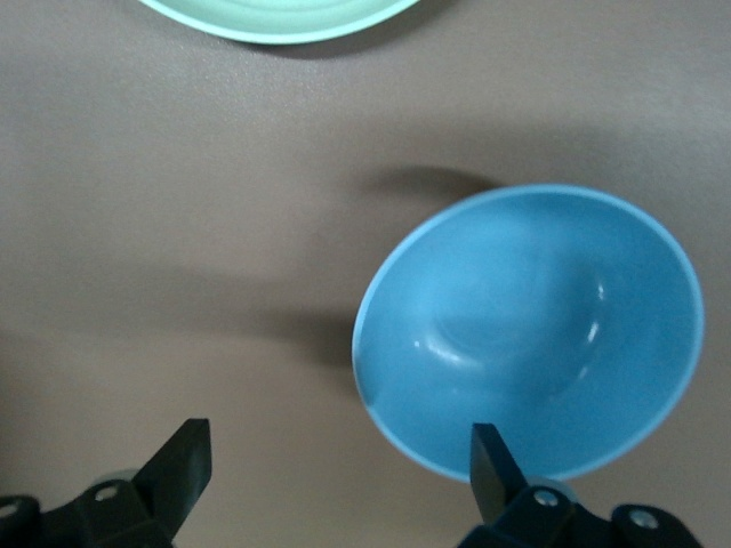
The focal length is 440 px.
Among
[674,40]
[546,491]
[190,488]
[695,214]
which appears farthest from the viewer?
[695,214]

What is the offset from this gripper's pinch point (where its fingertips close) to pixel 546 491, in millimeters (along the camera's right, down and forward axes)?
(53, -11, -59)

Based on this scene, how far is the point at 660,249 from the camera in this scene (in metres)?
0.17

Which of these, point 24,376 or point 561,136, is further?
point 24,376

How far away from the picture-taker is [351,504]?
0.28 meters

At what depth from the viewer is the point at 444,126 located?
0.20m

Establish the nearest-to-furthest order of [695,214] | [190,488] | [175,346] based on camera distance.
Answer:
[190,488], [695,214], [175,346]

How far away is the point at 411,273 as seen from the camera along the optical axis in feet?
0.69

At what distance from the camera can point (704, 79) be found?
0.19 m

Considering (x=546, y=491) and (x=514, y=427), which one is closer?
(x=546, y=491)

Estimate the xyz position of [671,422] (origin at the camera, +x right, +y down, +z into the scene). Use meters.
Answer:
(0.173, 0.082, 0.251)

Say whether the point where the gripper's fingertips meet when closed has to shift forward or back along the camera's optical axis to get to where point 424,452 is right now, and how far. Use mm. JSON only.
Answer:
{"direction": "forward", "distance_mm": 34}

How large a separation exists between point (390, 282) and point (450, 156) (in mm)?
65

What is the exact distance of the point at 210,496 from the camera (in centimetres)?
28.3

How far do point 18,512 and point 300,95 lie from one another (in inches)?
6.82

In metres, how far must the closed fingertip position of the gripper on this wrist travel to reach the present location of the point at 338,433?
0.10

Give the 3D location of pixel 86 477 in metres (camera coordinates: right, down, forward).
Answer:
(-0.182, 0.128, 0.282)

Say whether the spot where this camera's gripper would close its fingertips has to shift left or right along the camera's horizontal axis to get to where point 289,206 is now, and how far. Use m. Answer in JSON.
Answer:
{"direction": "left", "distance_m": 0.028}

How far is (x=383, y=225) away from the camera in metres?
0.22

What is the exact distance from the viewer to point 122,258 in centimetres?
22.8

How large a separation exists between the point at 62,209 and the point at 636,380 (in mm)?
285

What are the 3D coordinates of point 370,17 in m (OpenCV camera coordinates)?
(0.001, -0.096, 0.161)

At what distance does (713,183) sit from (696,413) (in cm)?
13.1

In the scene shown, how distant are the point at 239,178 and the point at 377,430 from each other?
16.1cm

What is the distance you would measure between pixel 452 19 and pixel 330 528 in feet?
0.98

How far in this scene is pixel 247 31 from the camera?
0.17 m

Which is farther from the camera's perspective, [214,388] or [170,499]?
[214,388]
